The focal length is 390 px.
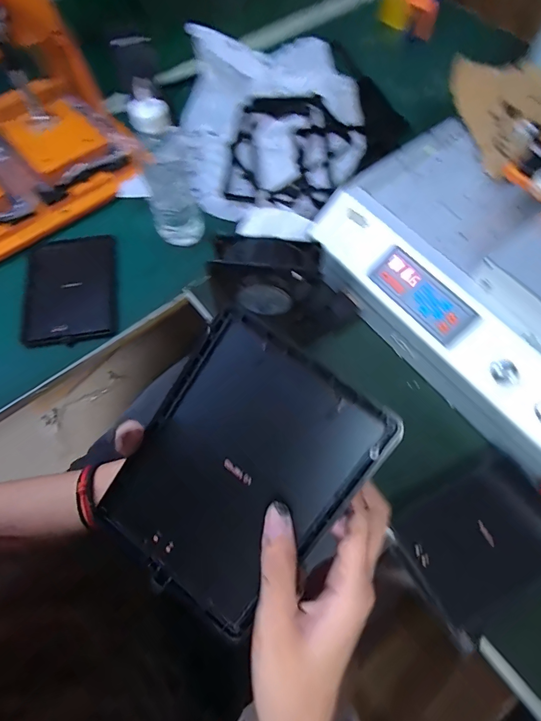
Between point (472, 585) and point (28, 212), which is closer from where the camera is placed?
point (472, 585)

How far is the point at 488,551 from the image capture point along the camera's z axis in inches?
14.46

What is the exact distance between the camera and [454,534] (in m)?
0.376

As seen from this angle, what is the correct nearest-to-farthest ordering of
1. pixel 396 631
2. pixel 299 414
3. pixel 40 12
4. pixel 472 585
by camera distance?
pixel 299 414
pixel 472 585
pixel 40 12
pixel 396 631

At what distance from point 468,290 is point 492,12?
1697 millimetres

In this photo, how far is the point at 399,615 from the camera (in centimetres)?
77.3

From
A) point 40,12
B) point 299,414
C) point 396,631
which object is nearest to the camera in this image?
point 299,414

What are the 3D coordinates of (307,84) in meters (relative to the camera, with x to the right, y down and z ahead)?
(0.056, -0.418, 0.588)

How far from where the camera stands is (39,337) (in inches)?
19.36

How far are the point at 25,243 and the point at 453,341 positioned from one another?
0.577 meters

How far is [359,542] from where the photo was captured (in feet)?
0.688

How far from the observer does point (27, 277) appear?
1.753 ft

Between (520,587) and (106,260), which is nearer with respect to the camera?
(520,587)

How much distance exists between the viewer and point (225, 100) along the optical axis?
66.6 centimetres

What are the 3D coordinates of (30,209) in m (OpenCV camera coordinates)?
(-0.339, -0.212, 0.549)

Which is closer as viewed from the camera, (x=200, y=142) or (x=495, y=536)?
(x=495, y=536)

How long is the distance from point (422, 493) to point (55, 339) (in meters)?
0.467

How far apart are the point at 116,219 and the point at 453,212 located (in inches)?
18.01

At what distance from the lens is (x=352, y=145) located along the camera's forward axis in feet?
1.913

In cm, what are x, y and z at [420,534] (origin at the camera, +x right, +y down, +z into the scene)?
(14.6, 16.9, 37.8)

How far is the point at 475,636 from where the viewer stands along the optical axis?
35.6 cm

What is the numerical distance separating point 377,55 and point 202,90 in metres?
0.409

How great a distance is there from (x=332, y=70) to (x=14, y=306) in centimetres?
57.6
